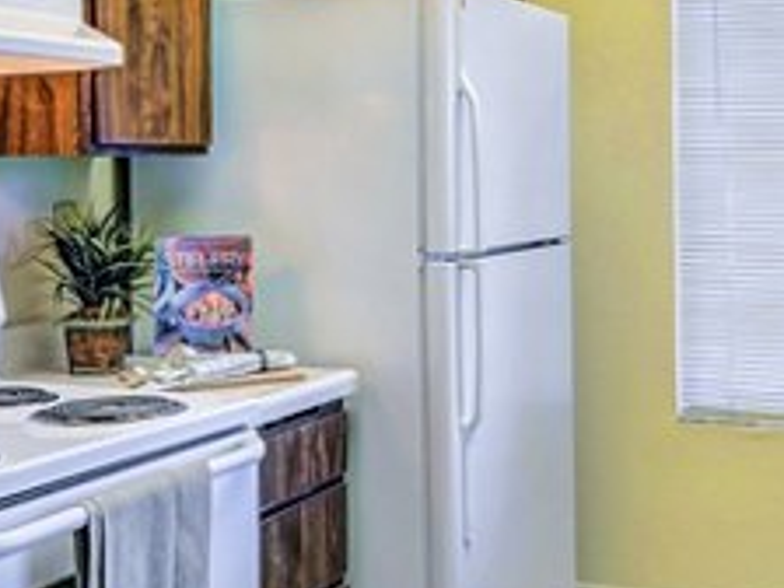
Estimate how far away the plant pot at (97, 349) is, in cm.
258.4
